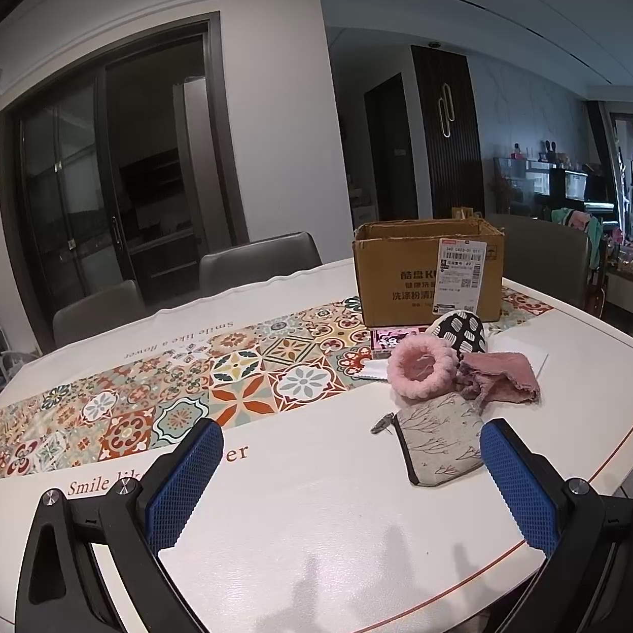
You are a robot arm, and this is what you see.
<question>Looking at the fluffy pink cuff located at (421, 371), how wide is it? Answer in metres.</question>
<answer>Around 0.074 m.</answer>
<question>Compute the norm of the vector from the fluffy pink cuff located at (421, 371) to the dusty-pink towel located at (500, 375). Answer in metres.</question>
<answer>Around 0.090 m.</answer>
